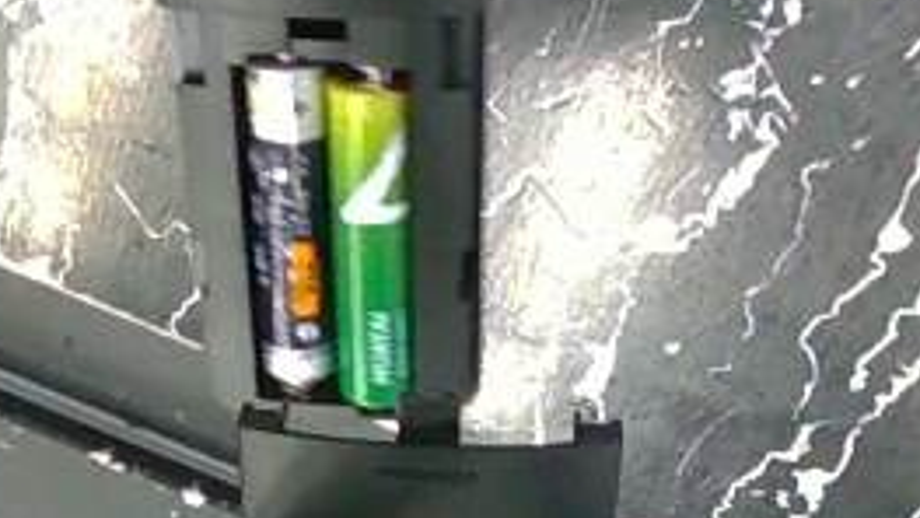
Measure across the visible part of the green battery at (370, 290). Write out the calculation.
True size ≈ 4.2 cm
Edges: (366, 74), (373, 407)
Size in pixels = √((373 - 366)² + (407 - 74)²) = 333 px
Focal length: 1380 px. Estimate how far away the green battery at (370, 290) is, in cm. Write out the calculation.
Depth = focal length × true size / size in pixels = 1380 × 4.2 / 333 = 17.4 cm
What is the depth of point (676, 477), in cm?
36.9
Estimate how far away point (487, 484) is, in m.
0.131
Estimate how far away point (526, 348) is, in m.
0.357
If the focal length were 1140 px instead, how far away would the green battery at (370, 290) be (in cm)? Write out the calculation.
Depth = focal length × true size / size in pixels = 1140 × 4.2 / 333 = 14.4 cm
